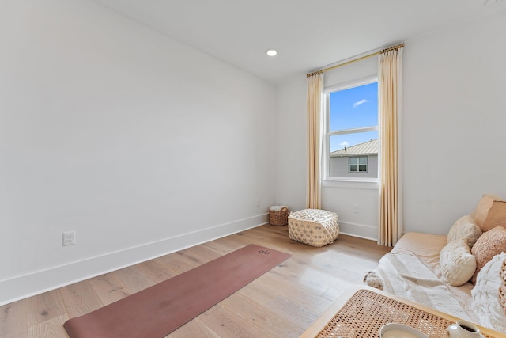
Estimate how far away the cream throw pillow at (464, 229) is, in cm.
187.2
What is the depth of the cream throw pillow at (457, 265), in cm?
151.9
